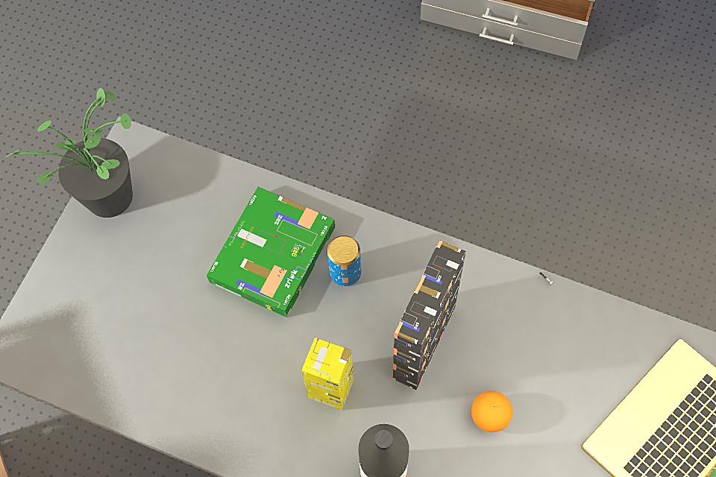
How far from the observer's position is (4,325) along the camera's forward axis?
208.1cm

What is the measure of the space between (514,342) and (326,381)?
0.44m

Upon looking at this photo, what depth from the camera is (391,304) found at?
2081 mm

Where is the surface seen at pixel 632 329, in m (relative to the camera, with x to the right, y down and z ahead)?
(0.562, 0.185, 2.048)

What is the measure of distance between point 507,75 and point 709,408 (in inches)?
55.36

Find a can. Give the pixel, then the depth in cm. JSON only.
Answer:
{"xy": [344, 260], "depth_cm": 199.1}

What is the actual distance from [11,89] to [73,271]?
1.20 metres

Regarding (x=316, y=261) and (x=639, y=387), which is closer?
(x=639, y=387)

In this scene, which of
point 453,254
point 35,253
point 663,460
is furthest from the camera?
point 35,253

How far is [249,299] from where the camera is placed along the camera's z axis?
6.828 feet

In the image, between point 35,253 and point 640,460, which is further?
point 35,253

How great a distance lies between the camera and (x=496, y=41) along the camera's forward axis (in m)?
3.12

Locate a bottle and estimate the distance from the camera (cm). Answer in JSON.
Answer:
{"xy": [383, 452], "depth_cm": 167.3}

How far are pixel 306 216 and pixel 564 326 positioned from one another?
1.919 ft

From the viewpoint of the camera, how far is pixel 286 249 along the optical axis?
2.09 meters

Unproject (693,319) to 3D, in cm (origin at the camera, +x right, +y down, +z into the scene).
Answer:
(92.0, 22.2, 274.1)

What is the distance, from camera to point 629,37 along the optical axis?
10.231 ft

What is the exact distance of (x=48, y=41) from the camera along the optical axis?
316.1 cm

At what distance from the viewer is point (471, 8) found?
3.02m
